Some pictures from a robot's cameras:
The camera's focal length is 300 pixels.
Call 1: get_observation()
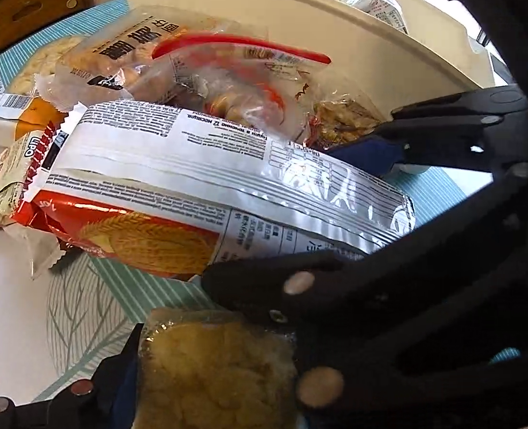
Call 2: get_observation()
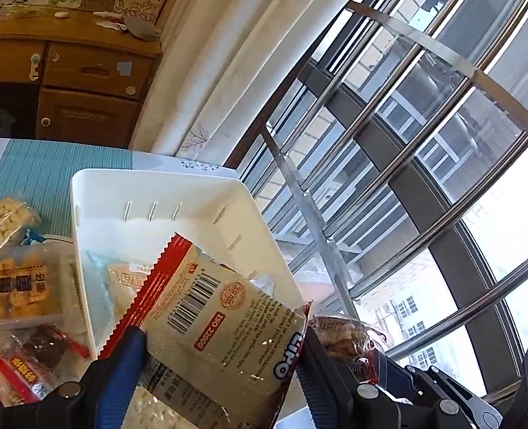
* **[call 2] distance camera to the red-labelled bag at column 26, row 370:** 6.7 in.
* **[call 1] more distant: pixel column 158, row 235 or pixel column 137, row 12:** Pixel column 137, row 12.
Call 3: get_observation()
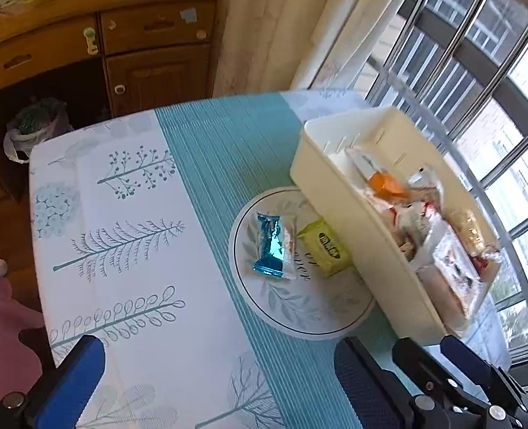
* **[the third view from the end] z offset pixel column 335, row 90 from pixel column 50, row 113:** 1.4 in.
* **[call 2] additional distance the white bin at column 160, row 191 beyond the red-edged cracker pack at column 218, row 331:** 11.2 in.
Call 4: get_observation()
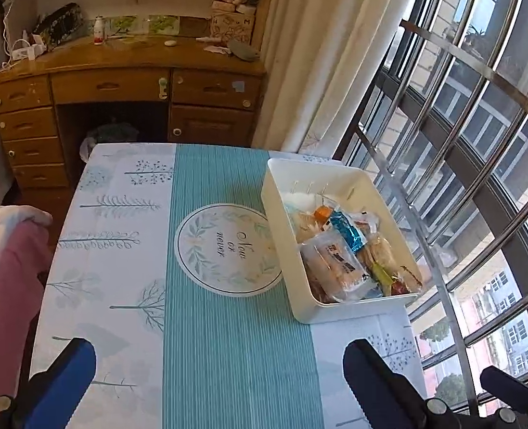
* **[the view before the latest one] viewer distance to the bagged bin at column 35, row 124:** 35.5 in.
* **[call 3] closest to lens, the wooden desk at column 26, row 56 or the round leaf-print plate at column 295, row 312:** The round leaf-print plate.
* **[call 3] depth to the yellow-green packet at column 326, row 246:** 14.3 in.
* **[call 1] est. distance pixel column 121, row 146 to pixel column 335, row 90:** 5.2 in.
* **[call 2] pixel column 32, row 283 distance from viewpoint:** 8.4 in.
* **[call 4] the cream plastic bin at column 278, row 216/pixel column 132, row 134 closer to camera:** The cream plastic bin at column 278, row 216.
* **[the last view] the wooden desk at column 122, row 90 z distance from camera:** 39.2 in.
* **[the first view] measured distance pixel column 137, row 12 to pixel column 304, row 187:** 7.2 in.
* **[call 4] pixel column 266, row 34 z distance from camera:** 42.3 in.
